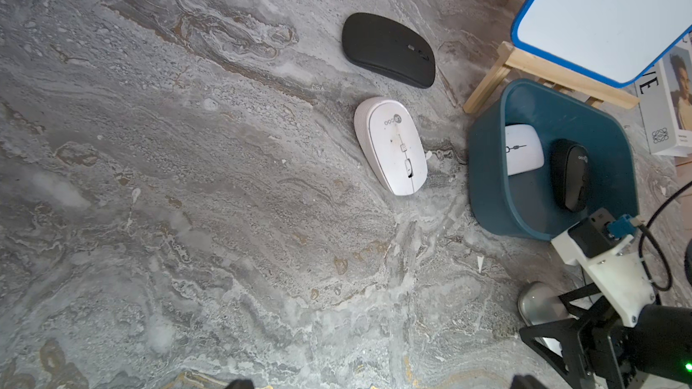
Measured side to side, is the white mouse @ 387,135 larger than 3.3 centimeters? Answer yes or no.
Yes
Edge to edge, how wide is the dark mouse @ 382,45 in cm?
5.9 centimeters
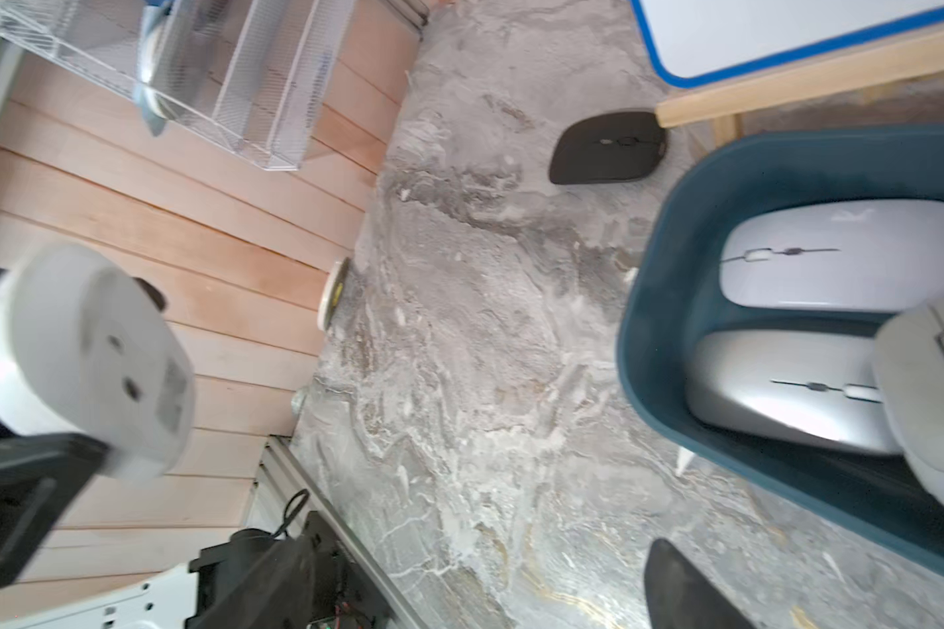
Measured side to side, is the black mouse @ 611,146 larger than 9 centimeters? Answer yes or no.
No
